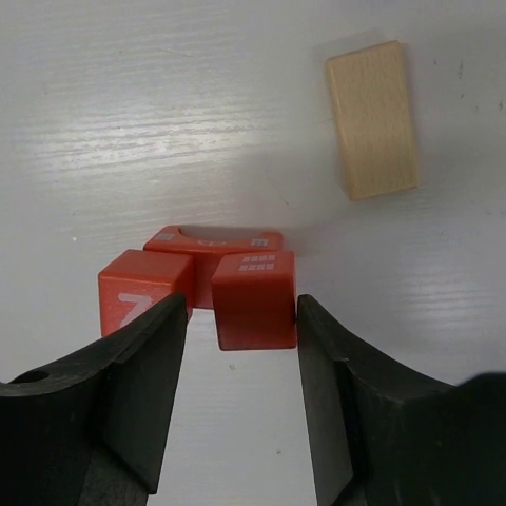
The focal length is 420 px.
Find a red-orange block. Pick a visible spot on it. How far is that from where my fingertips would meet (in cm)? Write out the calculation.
Where the fingertips would meet: pixel (239, 303), depth ≈ 14.9 cm
Red-orange block: pixel (252, 285), depth ≈ 14.6 cm
Forward = object depth − fingertip depth = 14.6 − 14.9 = -0.3 cm
Right of the fingertips ≈ 0.5 cm
Down from the fingertips ≈ -0.7 cm
Straight-line distance = √(forward² + right² + down²) = √((-0.3)² + 0.5² + (-0.7)²) = 0.9 cm
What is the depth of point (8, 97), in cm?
19.3
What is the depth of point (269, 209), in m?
0.20
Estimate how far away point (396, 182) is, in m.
0.17
